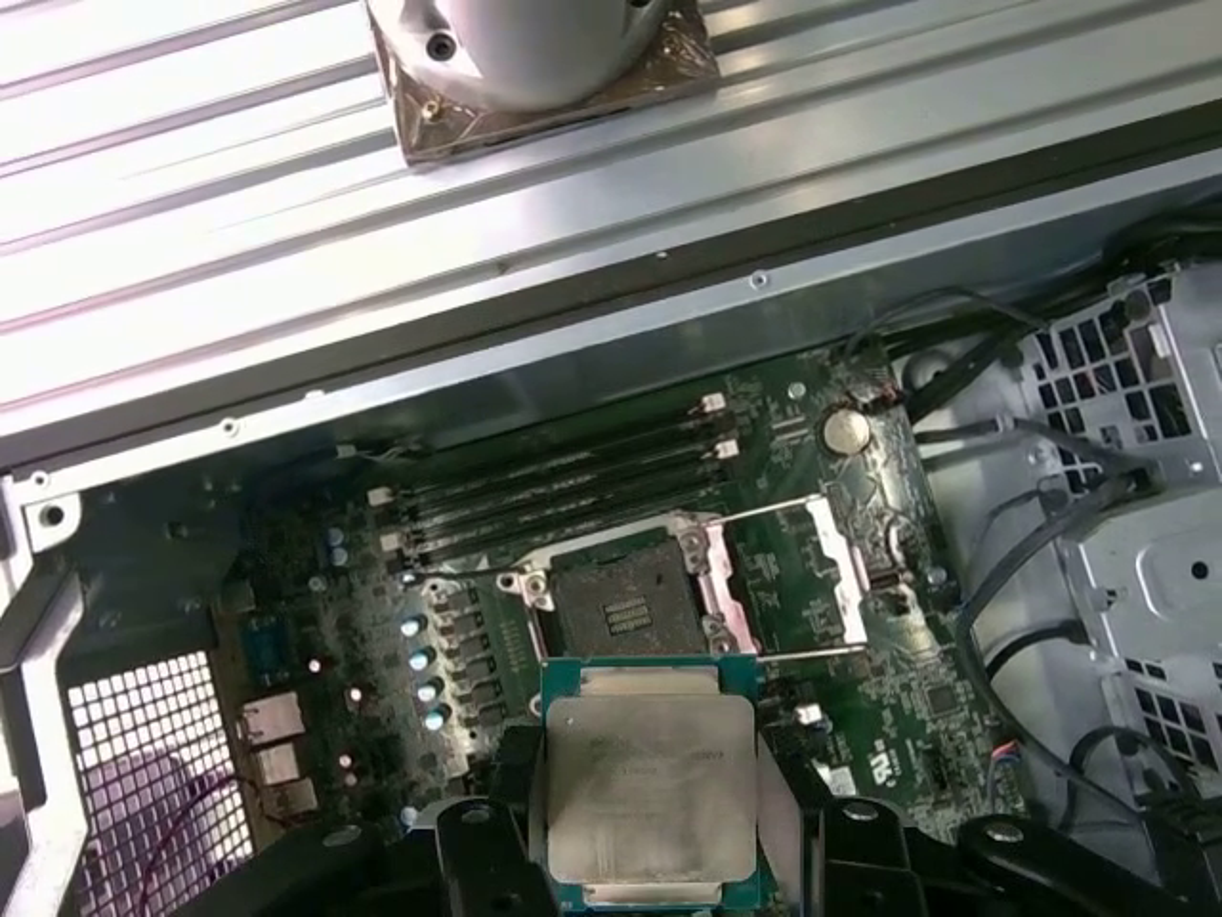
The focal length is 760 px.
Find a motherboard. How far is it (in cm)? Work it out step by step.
Pixel: (745, 511)
Edges: (252, 595), (957, 595)
Size in pixels = 957 - 252 = 705 px
Real size ~ 30.4 cm
Distance from the camera = focal length * real size / size in pixels = 760 * 30.4 / 705 = 32.8 cm
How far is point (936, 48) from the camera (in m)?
0.370
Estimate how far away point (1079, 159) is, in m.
0.189
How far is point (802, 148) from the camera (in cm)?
36.7
